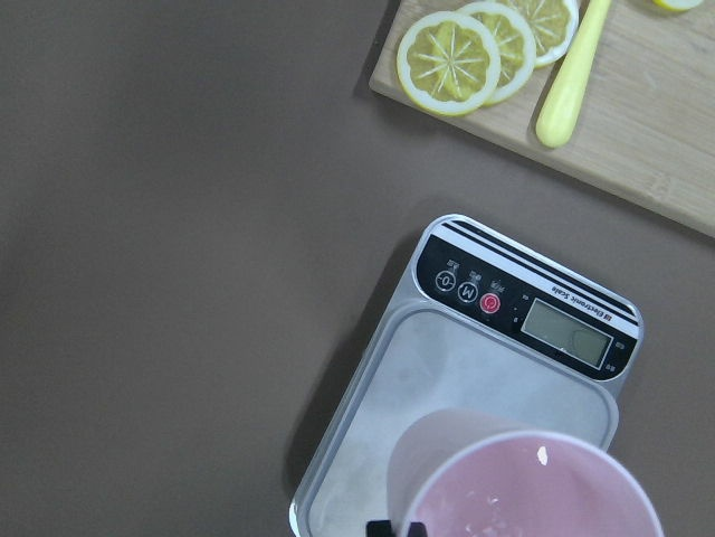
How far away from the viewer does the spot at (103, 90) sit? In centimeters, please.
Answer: 27.8 centimeters
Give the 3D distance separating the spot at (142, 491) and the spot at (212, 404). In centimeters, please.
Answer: 5.9 centimeters
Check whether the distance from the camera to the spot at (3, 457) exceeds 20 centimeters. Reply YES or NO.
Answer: YES
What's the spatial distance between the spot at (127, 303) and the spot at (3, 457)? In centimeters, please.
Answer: 10.3 centimeters
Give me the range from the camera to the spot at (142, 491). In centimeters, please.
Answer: 27.9 centimeters
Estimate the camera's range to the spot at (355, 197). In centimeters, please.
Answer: 28.8 centimeters
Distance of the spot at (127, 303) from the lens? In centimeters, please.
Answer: 27.9 centimeters
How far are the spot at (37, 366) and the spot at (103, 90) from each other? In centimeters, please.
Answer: 15.1 centimeters
